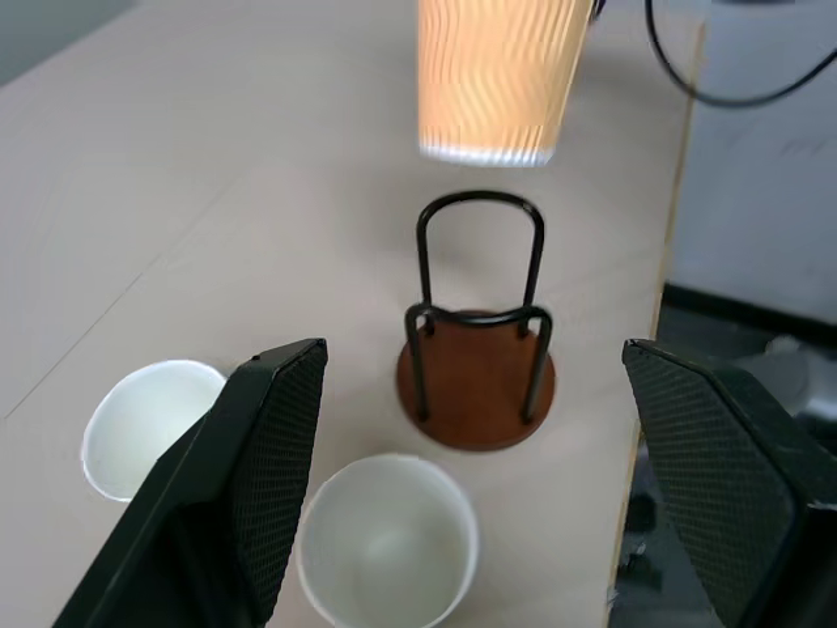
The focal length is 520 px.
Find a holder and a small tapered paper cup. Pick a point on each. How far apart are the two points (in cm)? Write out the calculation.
Holder: at (484, 389), depth ≈ 33.8 cm
Small tapered paper cup: at (498, 59), depth ≈ 17.5 cm
Difference in the image plane ≈ 13.6 cm
Depth difference = 33.8 - 17.5 = 16.3 cm
Straight-line distance = sqrt(difference in the image plane^2 + depth difference^2) = sqrt(13.6^2 + 16.3^2) = 21.2 cm
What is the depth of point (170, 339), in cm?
39.1
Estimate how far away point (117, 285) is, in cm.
42.8
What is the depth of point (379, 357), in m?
0.364
